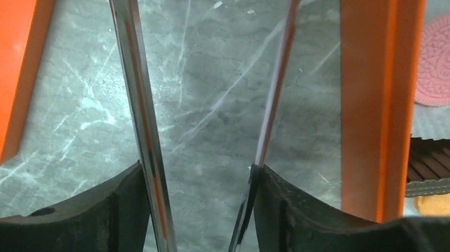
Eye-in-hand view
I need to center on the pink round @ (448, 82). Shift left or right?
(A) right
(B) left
A
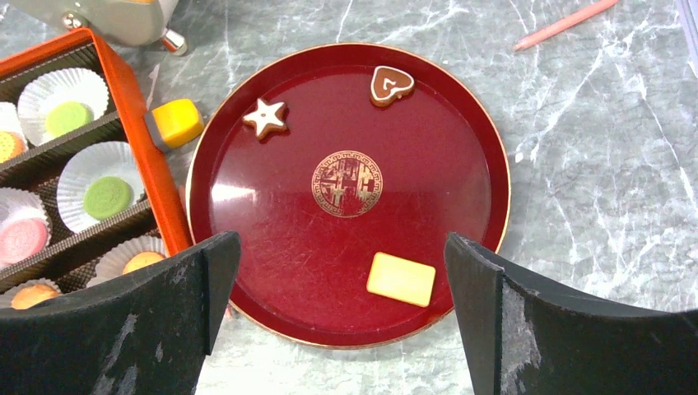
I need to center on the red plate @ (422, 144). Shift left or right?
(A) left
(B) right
B
